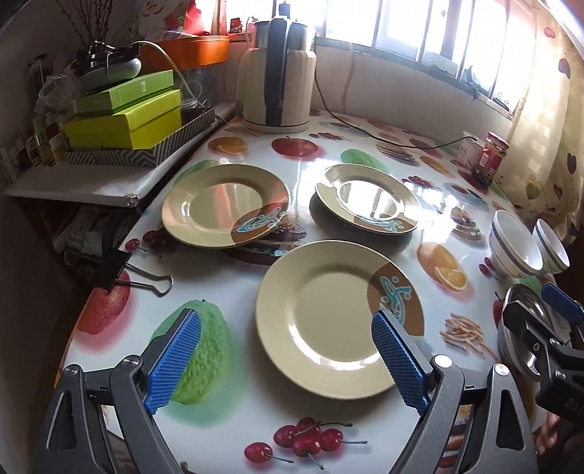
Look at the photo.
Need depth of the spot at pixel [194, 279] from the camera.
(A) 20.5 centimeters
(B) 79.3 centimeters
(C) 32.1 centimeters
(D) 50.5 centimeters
(A) 20.5 centimeters
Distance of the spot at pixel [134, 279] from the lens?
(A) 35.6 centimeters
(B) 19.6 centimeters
(B) 19.6 centimeters
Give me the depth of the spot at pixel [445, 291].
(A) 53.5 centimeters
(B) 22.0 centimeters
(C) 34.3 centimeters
(B) 22.0 centimeters
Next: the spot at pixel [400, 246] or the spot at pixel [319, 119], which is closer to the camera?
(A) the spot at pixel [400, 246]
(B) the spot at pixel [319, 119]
(A) the spot at pixel [400, 246]
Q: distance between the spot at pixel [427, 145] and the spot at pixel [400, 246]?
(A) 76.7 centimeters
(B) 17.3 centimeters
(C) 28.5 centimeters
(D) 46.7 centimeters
(D) 46.7 centimeters
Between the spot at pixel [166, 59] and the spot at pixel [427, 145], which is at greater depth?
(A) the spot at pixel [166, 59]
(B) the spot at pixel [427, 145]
(B) the spot at pixel [427, 145]
